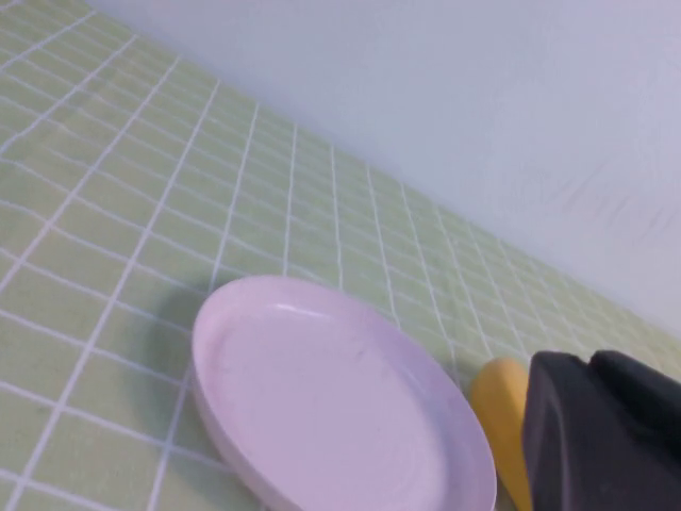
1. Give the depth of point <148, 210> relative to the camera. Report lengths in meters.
0.435 m
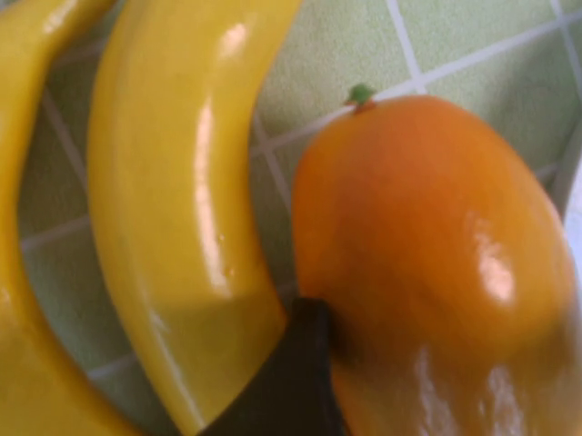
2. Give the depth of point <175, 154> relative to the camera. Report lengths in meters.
0.119 m
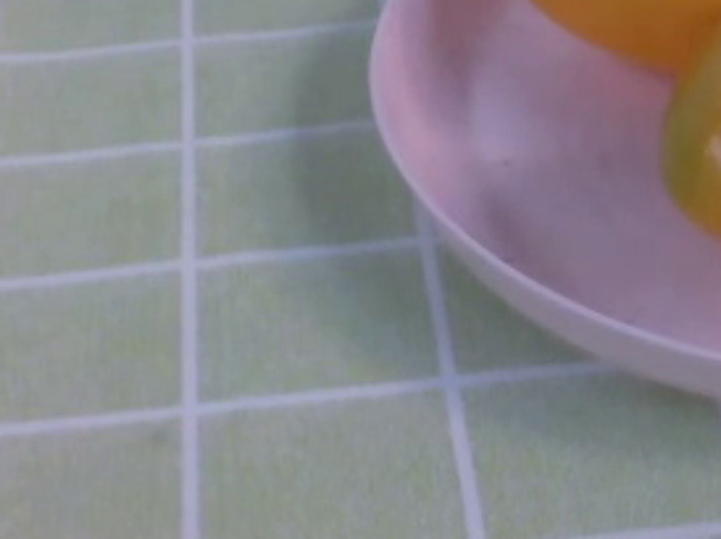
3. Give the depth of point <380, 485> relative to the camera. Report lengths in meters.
0.280 m
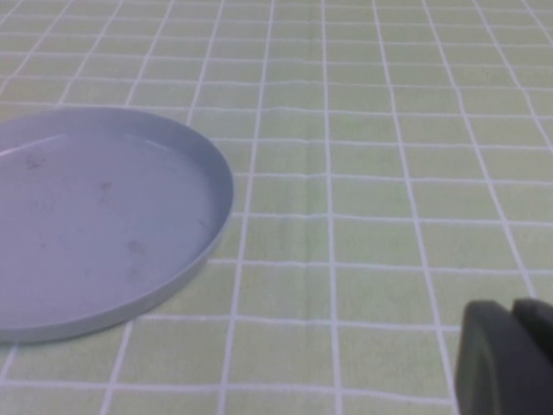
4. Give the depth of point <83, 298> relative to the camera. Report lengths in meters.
0.314 m
